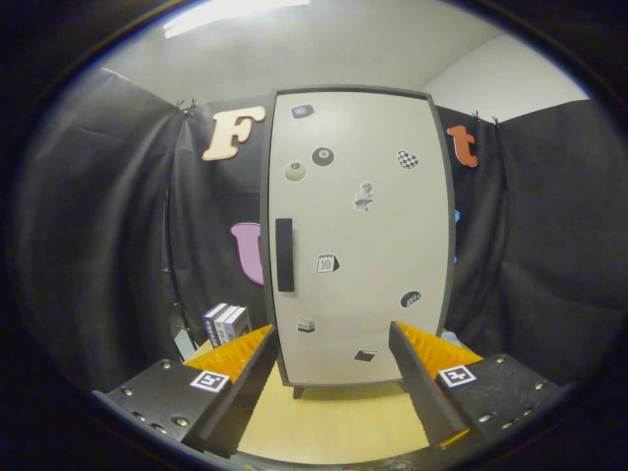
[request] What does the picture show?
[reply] A pale cabinet with a dark frame and stickers on its door stands between a gripper's two jaws, with black curtains and colourful letters behind it.
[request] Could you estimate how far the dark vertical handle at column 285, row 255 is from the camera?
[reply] Looks like 32.6 centimetres.
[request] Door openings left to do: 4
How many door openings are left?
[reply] There are 4 door openings left to do.
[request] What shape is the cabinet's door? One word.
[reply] Rectangular
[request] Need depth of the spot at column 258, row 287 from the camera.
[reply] Estimated at 87.7 centimetres.
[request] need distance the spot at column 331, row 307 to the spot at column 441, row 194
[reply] I'd say 28.2 centimetres.
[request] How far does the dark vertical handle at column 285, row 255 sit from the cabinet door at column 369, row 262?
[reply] Approximately 13.0 centimetres.
